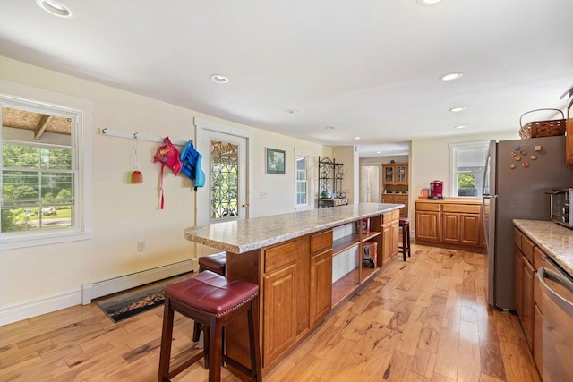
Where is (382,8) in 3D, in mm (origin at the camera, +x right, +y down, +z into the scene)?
(556, -1055, 1511)

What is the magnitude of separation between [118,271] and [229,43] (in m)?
2.63

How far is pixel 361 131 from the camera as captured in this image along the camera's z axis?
478 cm

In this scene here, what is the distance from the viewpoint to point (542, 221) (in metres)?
2.31

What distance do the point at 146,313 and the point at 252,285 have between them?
5.21 feet

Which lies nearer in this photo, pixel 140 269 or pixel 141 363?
pixel 141 363

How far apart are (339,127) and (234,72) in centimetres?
254

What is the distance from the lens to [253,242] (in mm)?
1439

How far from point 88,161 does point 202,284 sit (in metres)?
2.07

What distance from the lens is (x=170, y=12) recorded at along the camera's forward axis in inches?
62.1

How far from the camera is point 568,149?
6.88ft

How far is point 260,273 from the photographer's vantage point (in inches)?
61.2

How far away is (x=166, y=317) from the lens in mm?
1442

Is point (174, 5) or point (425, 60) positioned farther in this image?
point (425, 60)

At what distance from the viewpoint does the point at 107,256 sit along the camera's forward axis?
2807 millimetres

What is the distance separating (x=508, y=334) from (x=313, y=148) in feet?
15.6

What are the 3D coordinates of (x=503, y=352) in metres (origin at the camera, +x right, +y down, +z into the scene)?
(1.57, 1.17, 1.89)

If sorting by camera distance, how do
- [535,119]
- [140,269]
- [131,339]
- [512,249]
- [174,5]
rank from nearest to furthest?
[174,5] < [131,339] < [512,249] < [140,269] < [535,119]

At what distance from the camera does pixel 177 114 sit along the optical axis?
3406 millimetres

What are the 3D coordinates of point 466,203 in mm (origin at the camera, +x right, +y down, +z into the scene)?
(3258, 226, 4723)

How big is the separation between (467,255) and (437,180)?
1.62 meters

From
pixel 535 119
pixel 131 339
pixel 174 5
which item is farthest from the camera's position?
pixel 535 119

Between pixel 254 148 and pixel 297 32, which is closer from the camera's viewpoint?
pixel 297 32
